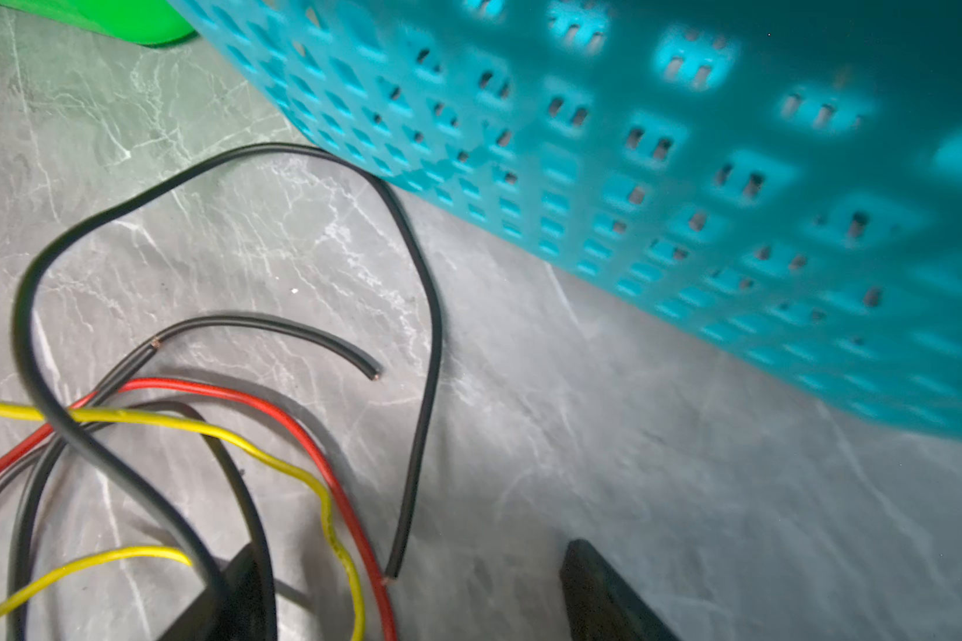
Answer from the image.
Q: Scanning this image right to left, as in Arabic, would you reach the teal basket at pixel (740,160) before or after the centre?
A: Before.
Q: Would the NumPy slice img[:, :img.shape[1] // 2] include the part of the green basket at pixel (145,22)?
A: Yes.
